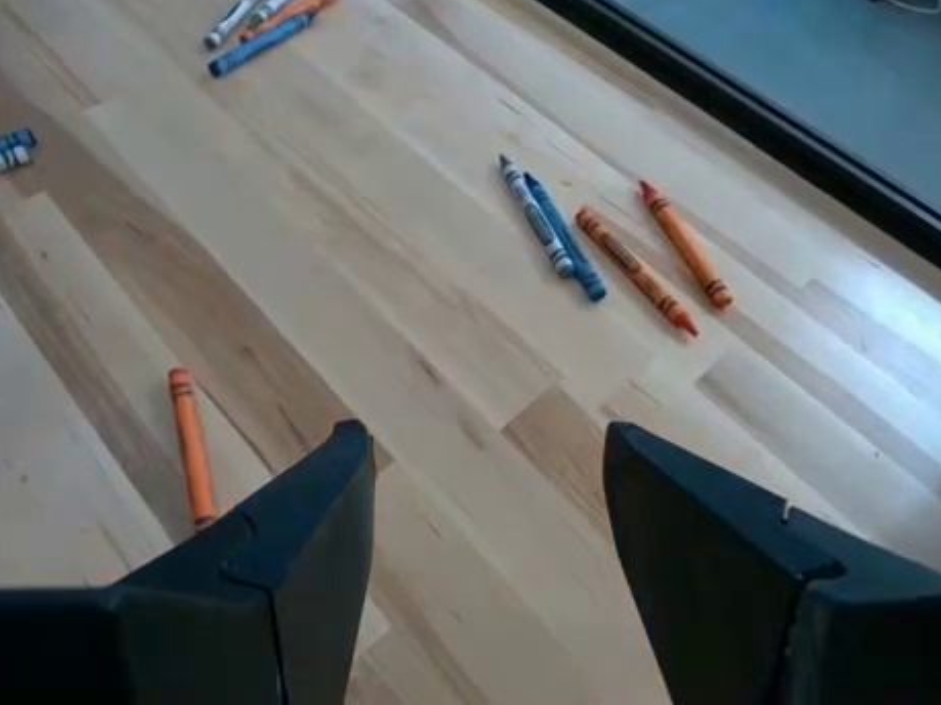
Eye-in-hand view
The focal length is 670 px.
Measured horizontally, which is nearer the left border of the photo: the red-orange crayon seen at (632, 265) or the orange crayon seen at (181, 378)?
the orange crayon
Which side of the red-orange crayon seen at (632, 265) would you tap to send it away from the middle of the picture, left or right?
left
With a gradient filter shading the lower part of the frame, which of the grey crayon seen at (513, 173) or the orange crayon seen at (181, 378) receives heavier shading?
the orange crayon
To centre the orange crayon seen at (181, 378) in the next shot, should the wrist yaw left or right?
left
